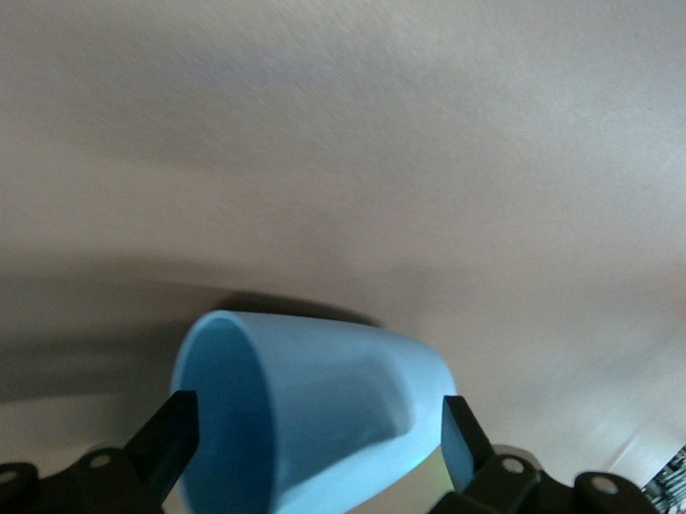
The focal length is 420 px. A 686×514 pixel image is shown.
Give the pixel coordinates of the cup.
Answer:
(333, 402)

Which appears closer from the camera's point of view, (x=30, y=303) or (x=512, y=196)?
(x=30, y=303)

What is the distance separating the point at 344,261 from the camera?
184 mm

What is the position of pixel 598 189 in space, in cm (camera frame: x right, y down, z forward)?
(15.5, -4.5, 25.3)

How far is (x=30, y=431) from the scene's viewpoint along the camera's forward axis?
0.15m

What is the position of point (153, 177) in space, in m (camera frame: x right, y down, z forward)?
(-0.060, -0.026, 0.128)

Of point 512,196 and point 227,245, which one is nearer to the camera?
point 227,245

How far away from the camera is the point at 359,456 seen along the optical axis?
5.34 inches

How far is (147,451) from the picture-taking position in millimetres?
115

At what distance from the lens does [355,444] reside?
13.4 centimetres

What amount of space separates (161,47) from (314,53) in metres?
0.05

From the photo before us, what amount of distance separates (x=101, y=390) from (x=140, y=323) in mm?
33

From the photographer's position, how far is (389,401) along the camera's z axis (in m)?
0.15

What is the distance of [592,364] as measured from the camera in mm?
397

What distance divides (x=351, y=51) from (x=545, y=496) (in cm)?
14.0

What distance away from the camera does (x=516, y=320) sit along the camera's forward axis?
0.946 feet

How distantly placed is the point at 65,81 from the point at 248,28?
5.0 centimetres
